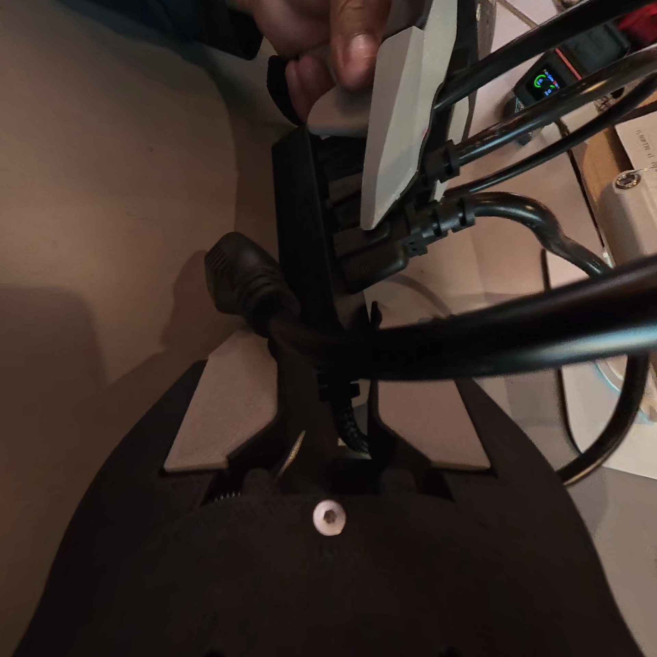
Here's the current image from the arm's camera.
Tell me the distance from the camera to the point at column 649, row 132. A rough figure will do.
~0.19 metres.
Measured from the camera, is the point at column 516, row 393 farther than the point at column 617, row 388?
No.
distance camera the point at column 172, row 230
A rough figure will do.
~0.15 metres.
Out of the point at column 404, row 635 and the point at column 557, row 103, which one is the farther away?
The point at column 557, row 103.
